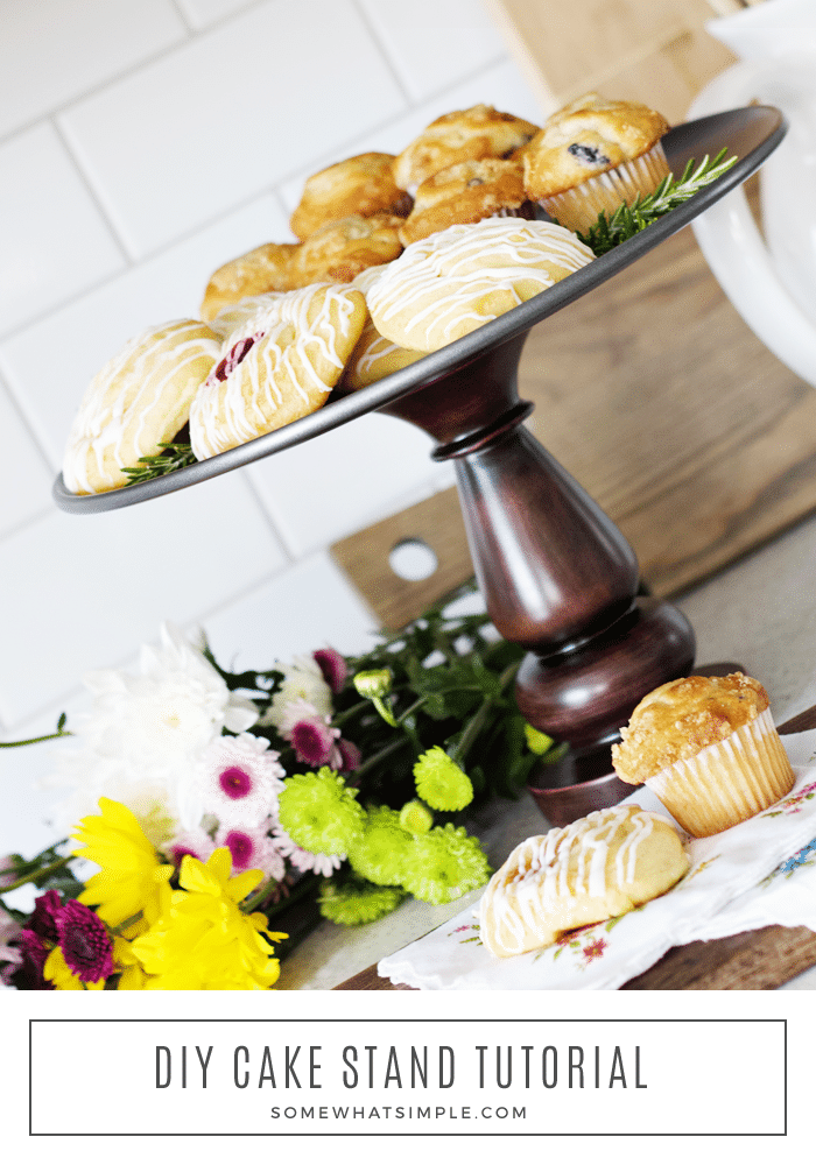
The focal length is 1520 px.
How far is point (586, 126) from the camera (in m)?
0.662
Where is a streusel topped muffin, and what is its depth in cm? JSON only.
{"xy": [705, 752], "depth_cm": 59.6}
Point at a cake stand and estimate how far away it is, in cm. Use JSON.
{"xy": [532, 496], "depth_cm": 67.1}
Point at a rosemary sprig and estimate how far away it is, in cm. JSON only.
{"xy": [653, 204], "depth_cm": 63.1}
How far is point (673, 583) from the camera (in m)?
0.953
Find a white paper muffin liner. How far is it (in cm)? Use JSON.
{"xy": [726, 779], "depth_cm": 60.0}
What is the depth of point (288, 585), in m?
0.983
